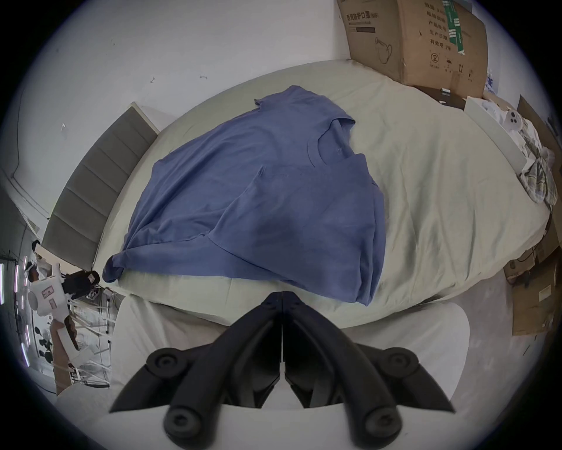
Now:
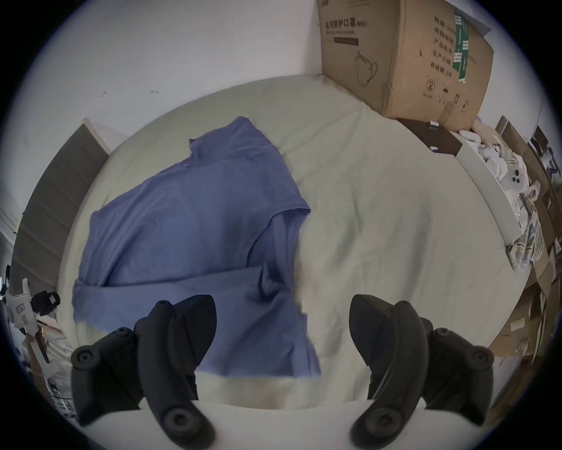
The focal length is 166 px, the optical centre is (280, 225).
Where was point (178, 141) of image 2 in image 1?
[241, 103]
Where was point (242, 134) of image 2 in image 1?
[299, 93]
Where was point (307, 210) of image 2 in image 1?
[353, 121]
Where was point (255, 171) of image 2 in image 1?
[314, 108]
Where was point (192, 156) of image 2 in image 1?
[260, 108]
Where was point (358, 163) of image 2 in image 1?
[383, 104]
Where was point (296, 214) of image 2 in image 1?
[346, 121]
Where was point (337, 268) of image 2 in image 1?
[378, 144]
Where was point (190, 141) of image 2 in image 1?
[256, 100]
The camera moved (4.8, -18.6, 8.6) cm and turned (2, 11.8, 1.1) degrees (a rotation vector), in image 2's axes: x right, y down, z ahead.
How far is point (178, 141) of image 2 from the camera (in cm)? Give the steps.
In image 1: (241, 103)
Lens distortion: too large to triangulate
Depth by eye ~ 40.0 cm
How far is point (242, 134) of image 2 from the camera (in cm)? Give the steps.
In image 1: (299, 93)
Lens distortion: too large to triangulate
Depth by eye ~ 34.7 cm
